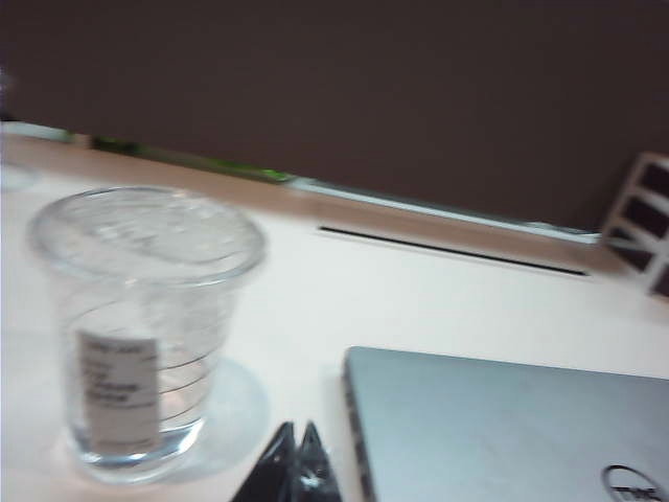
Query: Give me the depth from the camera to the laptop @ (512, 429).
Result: The distance between the lens and the laptop @ (512, 429) is 29.5 centimeters.
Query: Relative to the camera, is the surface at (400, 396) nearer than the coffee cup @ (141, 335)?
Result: No
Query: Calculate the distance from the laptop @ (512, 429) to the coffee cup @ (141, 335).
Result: The distance from the laptop @ (512, 429) to the coffee cup @ (141, 335) is 22.7 centimeters.
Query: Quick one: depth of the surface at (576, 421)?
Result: The surface at (576, 421) sits 31.6 centimeters from the camera.
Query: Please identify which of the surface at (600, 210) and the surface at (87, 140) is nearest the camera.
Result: Of the surface at (600, 210) and the surface at (87, 140), the one in front from the camera's view is the surface at (87, 140).
